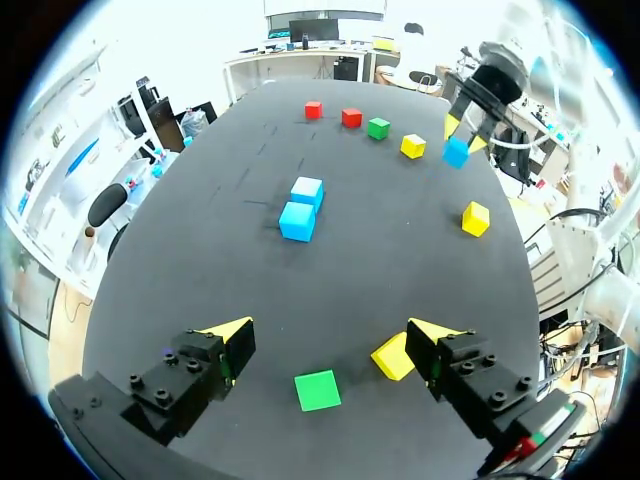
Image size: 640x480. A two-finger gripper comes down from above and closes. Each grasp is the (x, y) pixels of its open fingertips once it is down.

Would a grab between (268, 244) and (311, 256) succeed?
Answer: No

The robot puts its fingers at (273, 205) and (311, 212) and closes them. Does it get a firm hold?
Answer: No

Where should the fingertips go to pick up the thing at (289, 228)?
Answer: [[277, 223], [322, 230]]

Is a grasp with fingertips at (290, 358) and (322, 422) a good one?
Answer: Yes

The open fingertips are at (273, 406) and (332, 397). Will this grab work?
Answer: No

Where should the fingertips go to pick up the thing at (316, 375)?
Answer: [[289, 392], [348, 381]]

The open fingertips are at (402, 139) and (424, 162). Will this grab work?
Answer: Yes

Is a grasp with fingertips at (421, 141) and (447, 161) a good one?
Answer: No

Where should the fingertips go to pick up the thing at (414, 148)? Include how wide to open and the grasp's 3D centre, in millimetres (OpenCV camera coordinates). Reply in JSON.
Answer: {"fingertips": [[400, 140], [427, 161]], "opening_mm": 71, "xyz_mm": [149, -167, 325]}

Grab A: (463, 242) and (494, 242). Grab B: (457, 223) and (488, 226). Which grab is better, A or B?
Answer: B

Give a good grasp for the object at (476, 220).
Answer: [[457, 214], [486, 230]]

